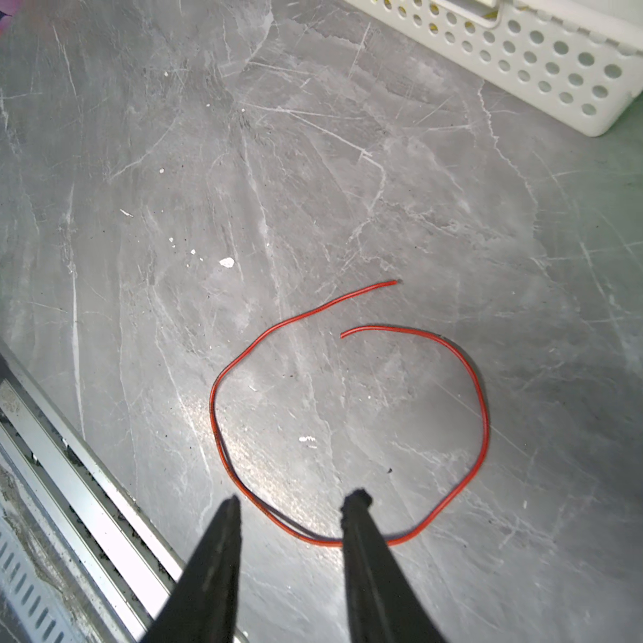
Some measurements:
[INFO] left or right from the jaws to the white basket at (577,74): right
[INFO] the white basket at (577,74) depth value (inches): 8
[INFO] Image-frame vertical shift to point the jaws at the white basket at (577,74): up
